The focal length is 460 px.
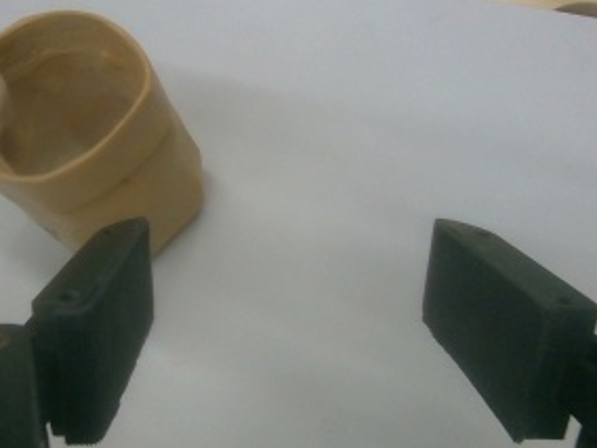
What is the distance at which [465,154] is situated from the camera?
0.21m

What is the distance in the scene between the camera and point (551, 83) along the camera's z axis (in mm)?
227

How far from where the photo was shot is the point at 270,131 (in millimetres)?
223

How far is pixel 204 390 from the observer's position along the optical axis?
169 mm

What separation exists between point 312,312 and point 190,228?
0.215 feet

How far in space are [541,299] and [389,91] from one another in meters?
0.18

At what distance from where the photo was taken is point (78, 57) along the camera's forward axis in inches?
6.49

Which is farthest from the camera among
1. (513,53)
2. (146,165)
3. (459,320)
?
(513,53)

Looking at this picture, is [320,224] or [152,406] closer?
[152,406]

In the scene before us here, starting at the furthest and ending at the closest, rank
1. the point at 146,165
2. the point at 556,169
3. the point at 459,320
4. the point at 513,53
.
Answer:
the point at 513,53 > the point at 556,169 > the point at 146,165 > the point at 459,320

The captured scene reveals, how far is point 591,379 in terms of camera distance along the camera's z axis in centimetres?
7.0

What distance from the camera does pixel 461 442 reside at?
0.16 m

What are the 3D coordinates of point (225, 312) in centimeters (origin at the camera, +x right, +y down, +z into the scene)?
(-3.0, 3.6, 18.2)

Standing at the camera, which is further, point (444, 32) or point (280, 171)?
point (444, 32)

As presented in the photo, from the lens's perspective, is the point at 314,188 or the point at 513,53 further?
the point at 513,53

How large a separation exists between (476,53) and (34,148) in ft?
0.70

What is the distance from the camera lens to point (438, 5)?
25.7cm

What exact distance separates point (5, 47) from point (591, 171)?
23.6 cm

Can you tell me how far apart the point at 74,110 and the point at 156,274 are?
0.251ft

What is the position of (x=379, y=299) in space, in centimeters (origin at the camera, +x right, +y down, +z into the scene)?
(3.1, 2.9, 18.2)

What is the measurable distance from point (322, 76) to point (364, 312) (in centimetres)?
12.5

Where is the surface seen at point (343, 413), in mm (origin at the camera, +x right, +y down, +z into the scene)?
(15, 67, 164)

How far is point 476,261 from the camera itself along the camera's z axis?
86 millimetres
